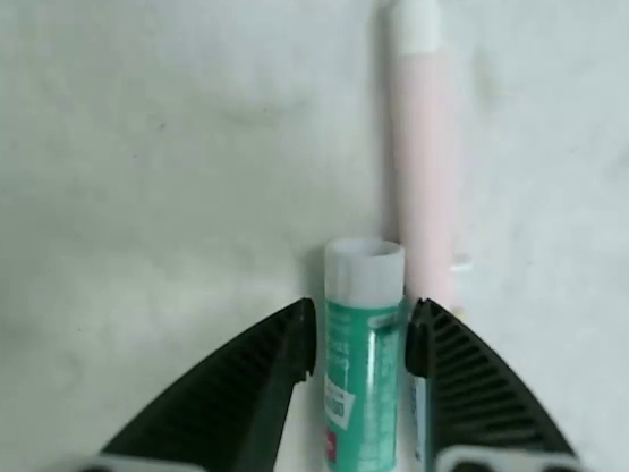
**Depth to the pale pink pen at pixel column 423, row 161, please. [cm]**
15.7 centimeters

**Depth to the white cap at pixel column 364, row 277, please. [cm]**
13.6 centimeters

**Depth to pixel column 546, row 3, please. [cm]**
15.8 centimeters

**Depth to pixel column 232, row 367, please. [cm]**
10.8 centimeters

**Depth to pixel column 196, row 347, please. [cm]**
18.0 centimeters

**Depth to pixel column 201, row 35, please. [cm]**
16.0 centimeters

